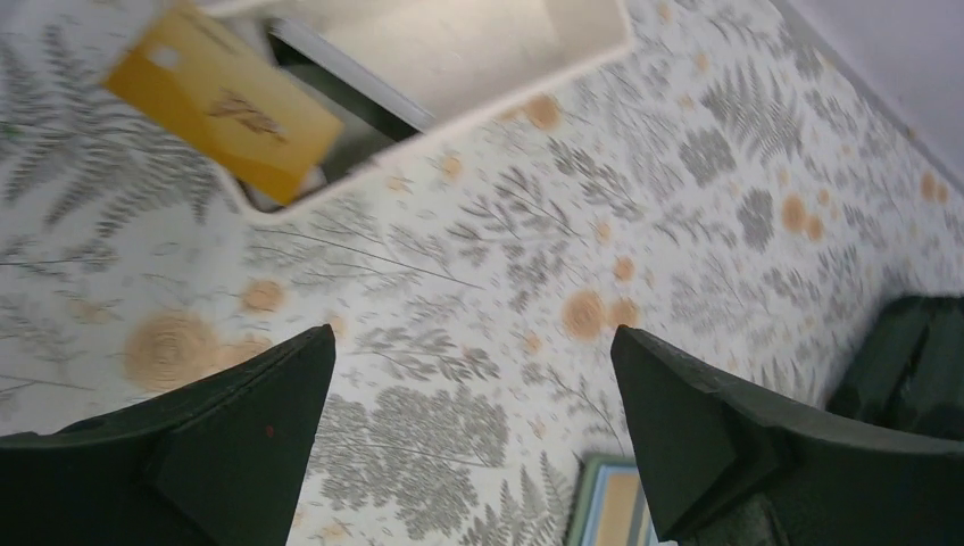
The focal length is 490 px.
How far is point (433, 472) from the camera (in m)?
0.334
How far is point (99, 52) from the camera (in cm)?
24.8
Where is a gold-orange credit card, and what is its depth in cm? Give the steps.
Location: (192, 76)
Endpoints: (194, 146), (257, 56)
Span in pixels = √((257 − 194)² + (146 − 56)²) = 110 px
True span ≈ 5.2 cm
Depth = focal length × true span ÷ span in pixels = 490 × 5.2 ÷ 110 = 23.2 cm
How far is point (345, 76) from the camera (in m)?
0.244
